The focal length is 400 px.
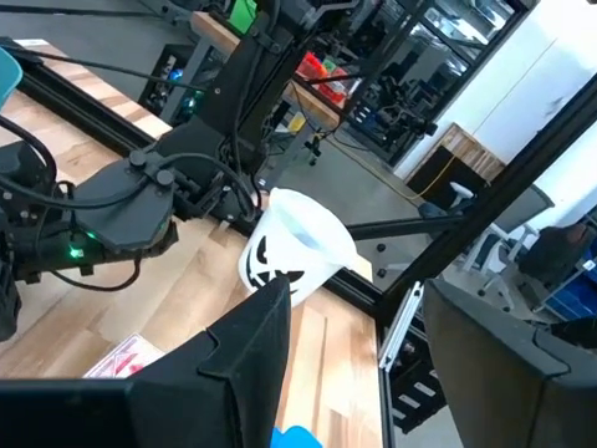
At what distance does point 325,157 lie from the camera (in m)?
4.158

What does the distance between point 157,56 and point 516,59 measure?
11.763ft

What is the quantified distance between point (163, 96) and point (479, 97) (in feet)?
11.549

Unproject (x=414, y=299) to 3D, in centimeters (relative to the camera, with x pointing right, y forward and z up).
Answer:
(19.2, 65.0, -12.4)

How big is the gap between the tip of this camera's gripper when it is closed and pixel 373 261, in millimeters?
2918

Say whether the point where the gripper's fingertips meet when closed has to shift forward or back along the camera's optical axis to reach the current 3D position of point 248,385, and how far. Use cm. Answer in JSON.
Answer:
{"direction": "back", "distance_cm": 4.3}

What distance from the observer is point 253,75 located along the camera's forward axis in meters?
0.364

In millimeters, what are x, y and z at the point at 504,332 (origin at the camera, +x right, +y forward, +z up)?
(37, 70, -20)

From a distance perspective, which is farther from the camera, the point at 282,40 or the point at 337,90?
the point at 337,90

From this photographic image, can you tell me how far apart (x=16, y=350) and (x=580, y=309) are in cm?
510.8

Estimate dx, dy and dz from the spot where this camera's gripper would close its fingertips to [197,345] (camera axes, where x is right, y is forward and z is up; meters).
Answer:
(-0.034, -0.040, 0.000)

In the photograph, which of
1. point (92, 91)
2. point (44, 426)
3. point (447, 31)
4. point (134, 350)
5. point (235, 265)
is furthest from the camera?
point (447, 31)

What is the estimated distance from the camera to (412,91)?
4.669 meters

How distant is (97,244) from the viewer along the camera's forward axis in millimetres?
348

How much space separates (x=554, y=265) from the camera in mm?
3481

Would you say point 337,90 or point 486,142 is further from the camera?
point 486,142

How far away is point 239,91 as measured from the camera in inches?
14.52

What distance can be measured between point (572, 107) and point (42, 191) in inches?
24.09

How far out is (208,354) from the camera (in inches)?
2.57

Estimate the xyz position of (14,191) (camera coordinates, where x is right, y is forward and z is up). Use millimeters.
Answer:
(-188, 278, 22)

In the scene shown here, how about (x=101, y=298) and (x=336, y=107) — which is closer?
(x=101, y=298)

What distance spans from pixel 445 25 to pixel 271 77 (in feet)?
15.689

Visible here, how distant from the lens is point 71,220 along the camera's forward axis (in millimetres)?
323

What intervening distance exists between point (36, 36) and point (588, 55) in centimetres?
474.2

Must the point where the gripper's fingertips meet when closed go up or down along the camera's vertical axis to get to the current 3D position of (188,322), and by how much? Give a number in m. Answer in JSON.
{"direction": "down", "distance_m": 0.092}

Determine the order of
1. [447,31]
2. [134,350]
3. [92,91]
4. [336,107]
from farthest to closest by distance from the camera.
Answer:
[447,31]
[336,107]
[92,91]
[134,350]

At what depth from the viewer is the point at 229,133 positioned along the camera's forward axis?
1.247 feet
